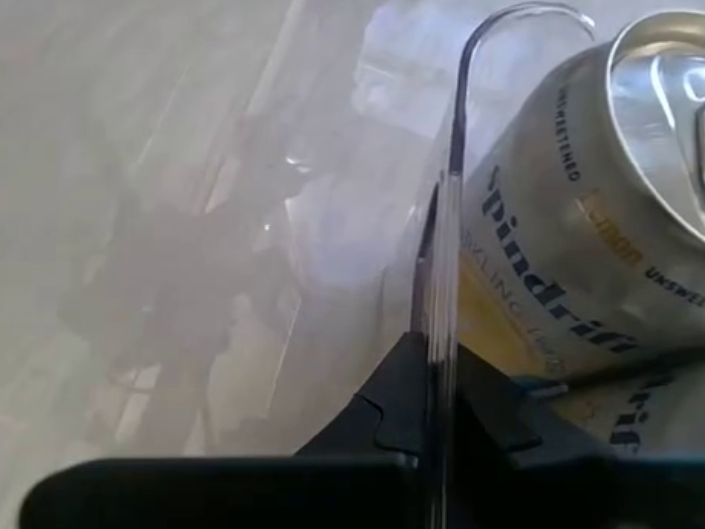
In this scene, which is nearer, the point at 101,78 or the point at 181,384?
the point at 181,384

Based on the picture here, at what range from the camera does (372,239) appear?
8.23 inches

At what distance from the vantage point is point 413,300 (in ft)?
0.659

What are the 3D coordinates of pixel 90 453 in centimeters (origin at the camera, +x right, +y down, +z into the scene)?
(-8.3, 6.0, 16.2)

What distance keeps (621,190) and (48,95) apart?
0.215 meters

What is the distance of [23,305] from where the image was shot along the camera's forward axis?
0.175 m

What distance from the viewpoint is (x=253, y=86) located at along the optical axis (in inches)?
8.91

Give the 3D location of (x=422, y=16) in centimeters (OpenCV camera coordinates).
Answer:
(3.8, -13.2, 26.4)

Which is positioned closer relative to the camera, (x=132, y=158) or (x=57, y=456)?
(x=57, y=456)

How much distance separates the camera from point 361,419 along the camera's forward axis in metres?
0.067

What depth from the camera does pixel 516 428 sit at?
0.208ft

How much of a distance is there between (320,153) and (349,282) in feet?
0.197

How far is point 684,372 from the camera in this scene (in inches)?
3.77

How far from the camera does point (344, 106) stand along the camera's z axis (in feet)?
0.762

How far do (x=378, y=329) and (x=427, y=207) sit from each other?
0.197 ft
